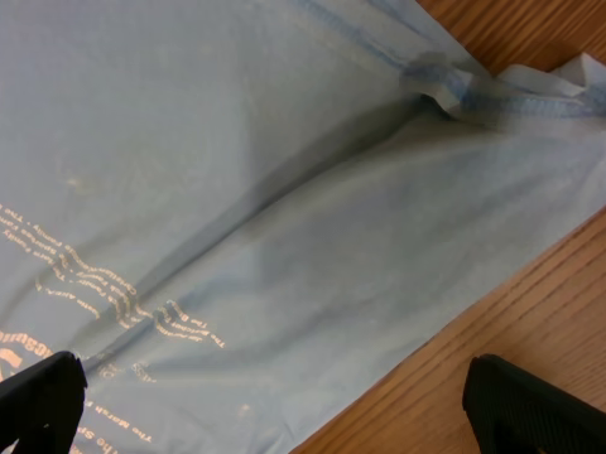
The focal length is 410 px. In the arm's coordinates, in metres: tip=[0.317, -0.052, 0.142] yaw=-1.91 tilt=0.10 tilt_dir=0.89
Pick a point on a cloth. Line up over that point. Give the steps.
Cloth: at (215, 189)
Spot straight below the gripper: (301, 185)
Offset right in the picture ≈ -0.051 m
Offset up in the picture ≈ -0.004 m
Picture right, in the arm's axes = (cos(yaw), sin(yaw)) = (cos(-1.91), sin(-1.91)) = (-0.333, -0.943)
Picture up, in the arm's axes = (-sin(yaw), cos(yaw)) = (0.943, -0.333)
Move = offset right × picture right + offset up × picture up = -0.051 × (-0.333, -0.943) + (-0.004) × (0.943, -0.333) = (0.013, 0.049) m
New position = tip + move = (0.317, -0.052) + (0.013, 0.049) = (0.330, -0.003) m
Distance to move = √(0.013² + 0.049²) = 0.051 m
Lined up already (within 0.02 m)? 0.051 ≥ 0.02, so no
